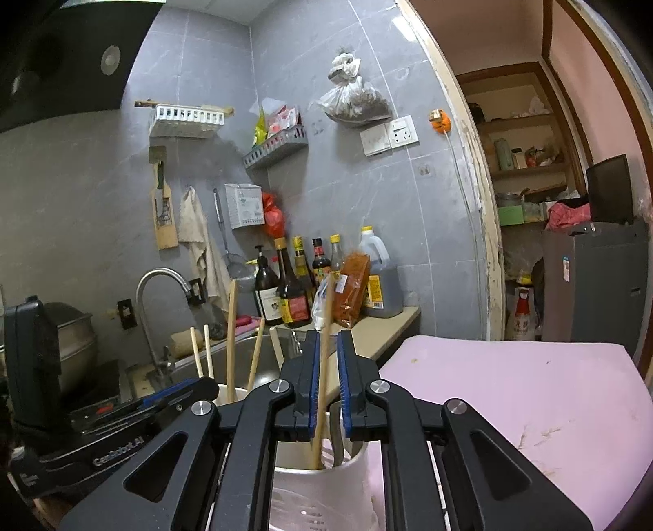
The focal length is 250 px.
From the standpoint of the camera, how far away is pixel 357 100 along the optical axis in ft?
1.862

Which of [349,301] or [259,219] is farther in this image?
[259,219]

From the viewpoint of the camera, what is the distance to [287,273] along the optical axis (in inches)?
28.89

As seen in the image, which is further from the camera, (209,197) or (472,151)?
(209,197)

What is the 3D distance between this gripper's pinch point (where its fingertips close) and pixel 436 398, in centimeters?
26.0

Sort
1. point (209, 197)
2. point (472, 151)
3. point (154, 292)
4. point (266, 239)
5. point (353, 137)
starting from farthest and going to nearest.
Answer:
point (266, 239) > point (209, 197) > point (353, 137) > point (154, 292) > point (472, 151)

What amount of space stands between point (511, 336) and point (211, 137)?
1889 mm

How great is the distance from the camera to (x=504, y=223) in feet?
4.345

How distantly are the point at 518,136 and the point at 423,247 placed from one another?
158.7 cm

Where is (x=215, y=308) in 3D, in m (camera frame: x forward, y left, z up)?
(0.759, 0.353, -0.115)

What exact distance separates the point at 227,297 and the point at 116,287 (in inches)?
13.77

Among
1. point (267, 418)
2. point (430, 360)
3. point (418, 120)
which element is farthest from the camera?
point (418, 120)

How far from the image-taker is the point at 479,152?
505 mm

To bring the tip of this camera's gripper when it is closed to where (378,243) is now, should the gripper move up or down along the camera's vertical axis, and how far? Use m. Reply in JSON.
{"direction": "up", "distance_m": 0.115}

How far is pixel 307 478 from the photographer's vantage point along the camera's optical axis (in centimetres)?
9.9

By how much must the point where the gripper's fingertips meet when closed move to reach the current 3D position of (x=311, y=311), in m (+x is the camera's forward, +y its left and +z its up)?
(0.573, 0.035, -0.072)

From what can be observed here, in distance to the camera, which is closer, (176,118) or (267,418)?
(267,418)

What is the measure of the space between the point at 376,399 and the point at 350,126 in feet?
2.541

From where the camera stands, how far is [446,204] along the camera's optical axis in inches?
22.90

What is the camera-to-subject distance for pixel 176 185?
0.675 metres

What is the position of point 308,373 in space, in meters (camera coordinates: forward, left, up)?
(0.086, 0.005, -0.036)

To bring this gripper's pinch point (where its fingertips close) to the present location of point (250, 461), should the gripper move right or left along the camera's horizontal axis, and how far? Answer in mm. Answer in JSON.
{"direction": "left", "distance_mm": 19}

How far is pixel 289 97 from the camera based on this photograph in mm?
809

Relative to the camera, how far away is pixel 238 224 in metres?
0.794

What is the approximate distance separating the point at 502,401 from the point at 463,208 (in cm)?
48.3

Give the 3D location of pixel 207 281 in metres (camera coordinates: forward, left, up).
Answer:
(0.703, 0.353, -0.025)

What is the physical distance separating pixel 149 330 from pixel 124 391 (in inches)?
7.96
